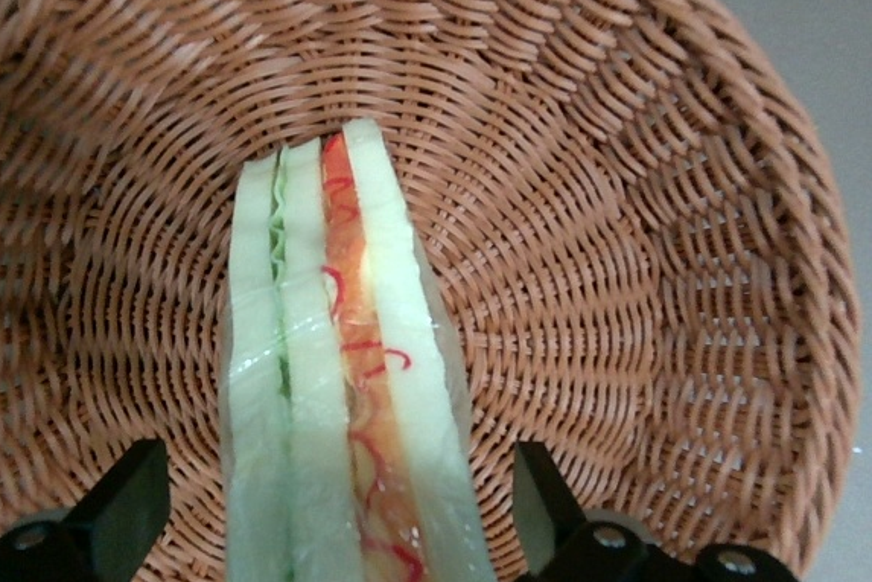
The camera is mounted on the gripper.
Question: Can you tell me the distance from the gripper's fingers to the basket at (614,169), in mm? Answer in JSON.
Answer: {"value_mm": 132}

